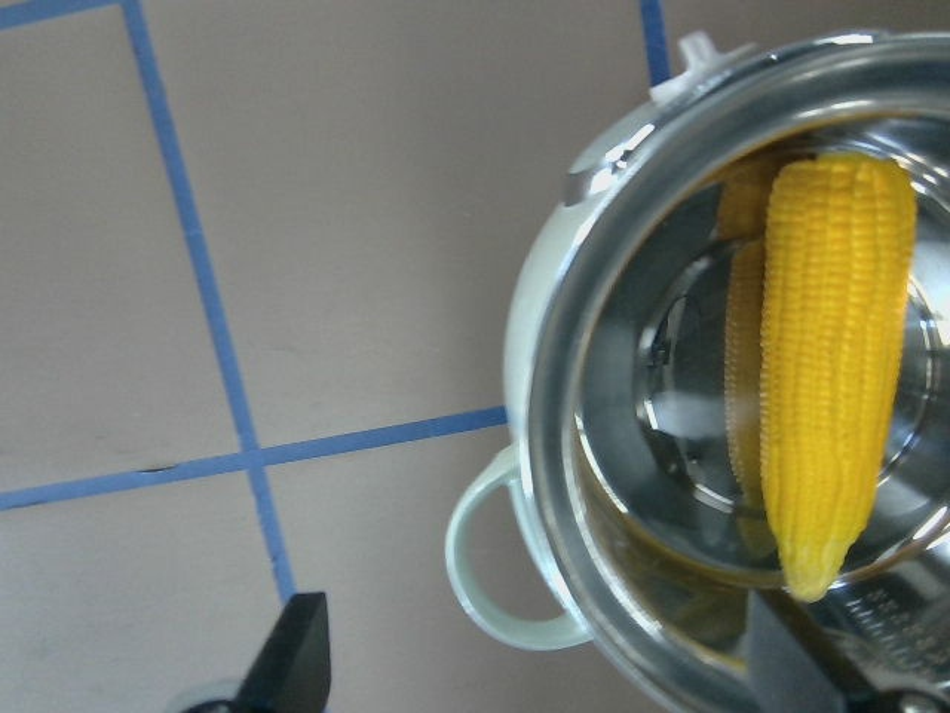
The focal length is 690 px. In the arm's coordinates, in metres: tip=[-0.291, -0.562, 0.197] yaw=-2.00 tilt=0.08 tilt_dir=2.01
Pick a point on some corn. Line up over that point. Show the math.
Corn: at (842, 208)
Where the gripper would land: (526, 498)
Gap right in the image ≈ 0.110 m
Gap up in the image ≈ 0.094 m
Image right, in the arm's axes = (cos(yaw), sin(yaw)) = (cos(-2.00), sin(-2.00)) = (-0.416, -0.909)
Image up, in the arm's axes = (-sin(yaw), cos(yaw)) = (0.909, -0.416)
Move = gap right · image right + gap up · image up = 0.110 · (-0.416, -0.909) + 0.094 · (0.909, -0.416) = (0.040, -0.139) m
Goal = tip + move = (-0.291, -0.562) + (0.040, -0.139) = (-0.251, -0.701) m
Distance to move = √(0.040² + (-0.139)²) = 0.145 m
Lined up before moving (within 0.02 m)? 0.145 ≥ 0.02, so no
